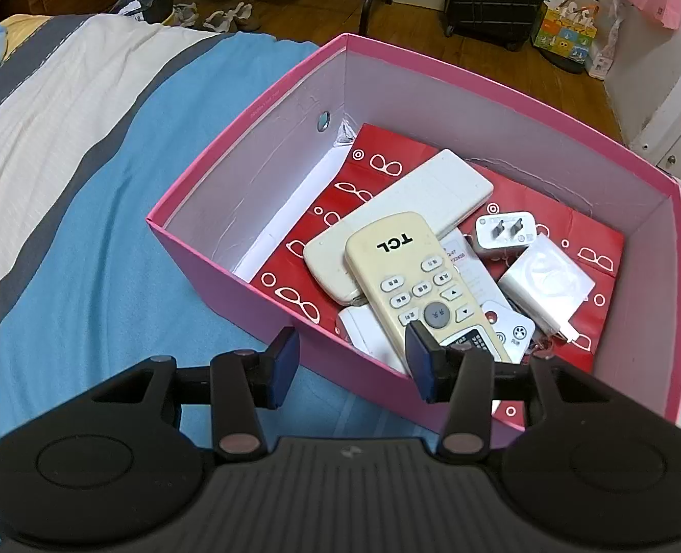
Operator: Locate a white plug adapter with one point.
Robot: column 505, row 232
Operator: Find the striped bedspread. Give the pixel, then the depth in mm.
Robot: column 63, row 184, 294 millimeters
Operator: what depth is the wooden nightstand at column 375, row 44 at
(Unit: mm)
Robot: This image doesn't seem to have a wooden nightstand in it.
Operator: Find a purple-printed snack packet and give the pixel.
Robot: I can't find the purple-printed snack packet in this picture.
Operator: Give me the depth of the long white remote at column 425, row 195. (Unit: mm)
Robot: 255 millimeters
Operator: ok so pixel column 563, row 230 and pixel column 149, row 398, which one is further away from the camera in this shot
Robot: Pixel column 563, row 230
